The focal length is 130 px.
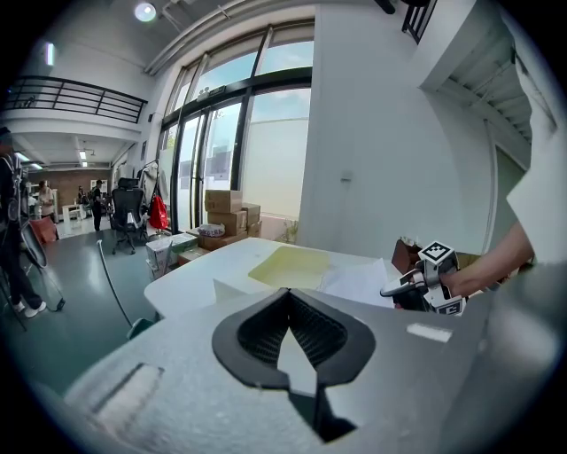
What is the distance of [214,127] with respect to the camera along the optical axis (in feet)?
5.68

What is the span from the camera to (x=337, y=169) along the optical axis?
1.06 m

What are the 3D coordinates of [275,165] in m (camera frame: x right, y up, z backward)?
(-0.125, 0.690, -1.525)

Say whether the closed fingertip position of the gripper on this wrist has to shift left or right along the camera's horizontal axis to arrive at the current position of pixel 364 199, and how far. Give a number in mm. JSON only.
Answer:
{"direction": "right", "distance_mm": 660}

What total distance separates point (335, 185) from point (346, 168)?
0.602ft

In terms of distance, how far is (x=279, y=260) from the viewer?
47.4cm

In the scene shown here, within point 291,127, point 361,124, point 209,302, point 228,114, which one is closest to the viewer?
point 209,302

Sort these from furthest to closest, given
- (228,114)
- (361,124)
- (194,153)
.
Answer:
(194,153) → (228,114) → (361,124)

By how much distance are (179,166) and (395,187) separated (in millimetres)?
3264

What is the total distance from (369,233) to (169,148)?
3789mm

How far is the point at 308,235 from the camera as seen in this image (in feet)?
3.95

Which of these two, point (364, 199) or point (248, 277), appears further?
point (364, 199)

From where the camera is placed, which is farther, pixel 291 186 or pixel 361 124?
pixel 291 186

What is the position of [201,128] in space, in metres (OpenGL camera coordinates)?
(-1.407, 1.593, -1.747)

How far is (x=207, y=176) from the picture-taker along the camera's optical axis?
1.85 m

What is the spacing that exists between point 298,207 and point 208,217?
36.53 inches

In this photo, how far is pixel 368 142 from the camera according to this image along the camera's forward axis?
939mm

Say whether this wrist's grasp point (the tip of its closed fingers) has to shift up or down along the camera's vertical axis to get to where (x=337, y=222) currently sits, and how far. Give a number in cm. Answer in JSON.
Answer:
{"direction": "up", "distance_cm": 6.2}

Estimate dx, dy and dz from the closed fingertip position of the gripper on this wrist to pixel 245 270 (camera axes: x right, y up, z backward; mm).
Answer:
(-104, -60, -197)

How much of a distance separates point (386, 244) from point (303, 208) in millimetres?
820

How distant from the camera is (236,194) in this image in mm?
1030

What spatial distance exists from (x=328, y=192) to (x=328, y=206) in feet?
0.38

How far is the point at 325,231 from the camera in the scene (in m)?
1.17

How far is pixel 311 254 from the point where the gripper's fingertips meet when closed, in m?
0.38

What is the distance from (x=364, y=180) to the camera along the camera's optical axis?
39.67 inches

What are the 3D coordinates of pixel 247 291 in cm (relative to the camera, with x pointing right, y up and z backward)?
(-7.3, -13.1, -23.6)

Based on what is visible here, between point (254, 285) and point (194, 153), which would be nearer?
point (254, 285)
